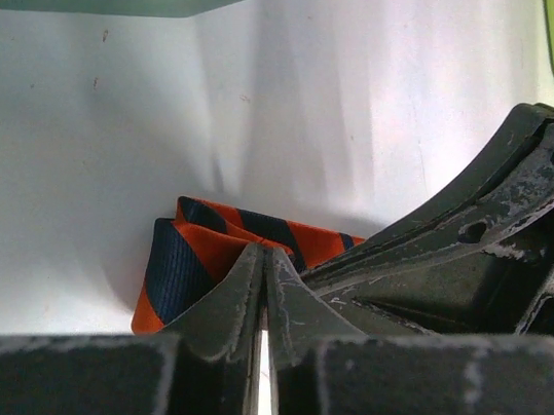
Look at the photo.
**Question:** Where along the depth axis is the point at (106, 293), counting from the camera? I need it in cm. Answer in JSON.
**Answer:** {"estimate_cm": 13.7}

**Question:** Where along the depth axis is the point at (242, 230), counting from the camera? I need it in cm. Answer in JSON.
**Answer:** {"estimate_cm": 16.2}

**Question:** Where along the depth axis is the point at (449, 220), counting from the camera? I need it in cm. Answer in JSON.
**Answer:** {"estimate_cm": 14.6}

**Question:** Where along the depth axis is the point at (204, 101), counting from the camera? I need it in cm. Answer in JSON.
**Answer:** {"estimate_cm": 15.8}

**Question:** Where along the depth axis is the point at (242, 177), counting from the camera? I need it in cm. Answer in JSON.
**Answer:** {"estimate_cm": 17.3}

